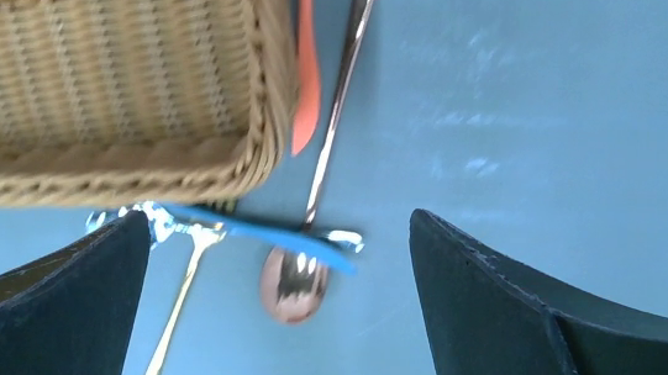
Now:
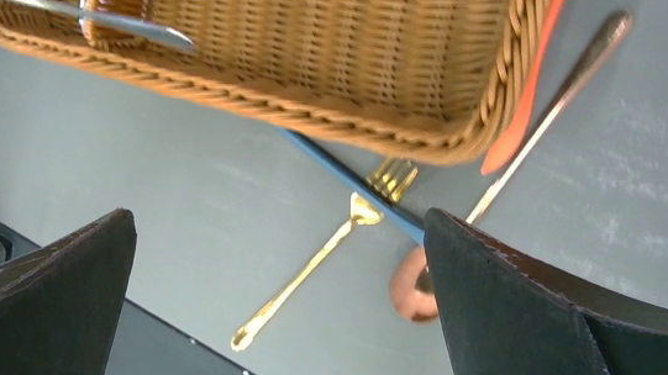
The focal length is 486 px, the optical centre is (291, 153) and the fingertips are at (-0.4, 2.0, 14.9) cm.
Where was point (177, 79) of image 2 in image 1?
out of view
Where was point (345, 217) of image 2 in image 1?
[191, 246]
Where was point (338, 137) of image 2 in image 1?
[129, 198]
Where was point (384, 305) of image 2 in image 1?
[263, 314]
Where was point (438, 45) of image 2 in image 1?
[207, 59]
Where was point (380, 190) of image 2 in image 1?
[214, 206]
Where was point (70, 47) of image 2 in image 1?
out of view
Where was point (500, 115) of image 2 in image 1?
[272, 128]
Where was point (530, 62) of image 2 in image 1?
[282, 63]
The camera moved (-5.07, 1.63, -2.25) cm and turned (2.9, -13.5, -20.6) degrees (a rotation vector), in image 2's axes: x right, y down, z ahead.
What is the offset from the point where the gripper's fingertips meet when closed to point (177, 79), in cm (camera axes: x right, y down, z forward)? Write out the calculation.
Match in image 1: out of view, so can't triangulate
Depth by eye ≈ 30.3 cm
Right of the camera = (x - centre x) · depth / focal length = (177 - 291) · 30.3 / 486 = -7.1 cm
Down from the camera = (y - centre y) · depth / focal length = (79 - 153) · 30.3 / 486 = -4.6 cm
From the fingertips = (right, down, depth) - fingertips = (-7.1, -4.6, 30.3) - (-0.4, 2.0, 14.9) = (-6.7, -6.6, 15.4) cm
Between the fingers? no
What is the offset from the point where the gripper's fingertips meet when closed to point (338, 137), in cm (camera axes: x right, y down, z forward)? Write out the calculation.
Match in image 1: (129, 198)
Lens distortion: small
Corrected for the turn = (129, 198) rotated by (-2.9, 13.5, 20.6) degrees = (237, 182)
Parallax in x = 237 - 338 = -101 px
Pixels from centre = 237 - 291 = -54 px
Depth = (focal length · move right - pixels from centre · move ahead) / parallax = (486 · (-5.07) - (-54) · (-2.25)) / (-101) = (-2464.02 - 121.5) / (-101) = -2585.52 / (-101) = 25.6 cm
Right of the camera = (x - centre x) · depth / focal length = (338 - 291) · 25.6 / 486 = 2.5 cm
Down from the camera = (y - centre y) · depth / focal length = (137 - 153) · 25.6 / 486 = -0.8 cm
From the fingertips = (right, down, depth) - fingertips = (2.5, -0.8, 25.6) - (-0.4, 2.0, 14.9) = (2.9, -2.8, 10.7) cm
Between the fingers? no
